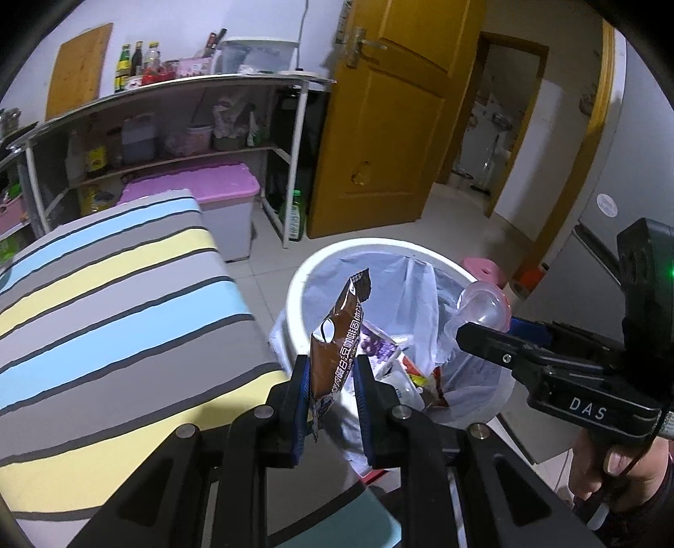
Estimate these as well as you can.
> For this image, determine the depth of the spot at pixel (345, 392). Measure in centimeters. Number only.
16.7
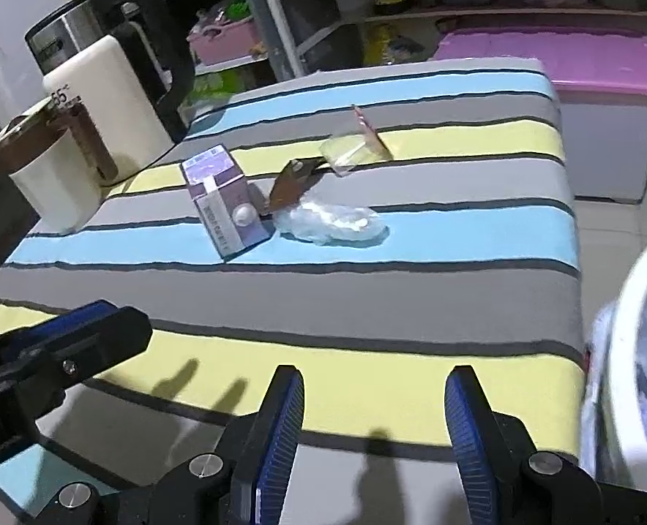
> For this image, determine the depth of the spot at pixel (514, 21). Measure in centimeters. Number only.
98.3
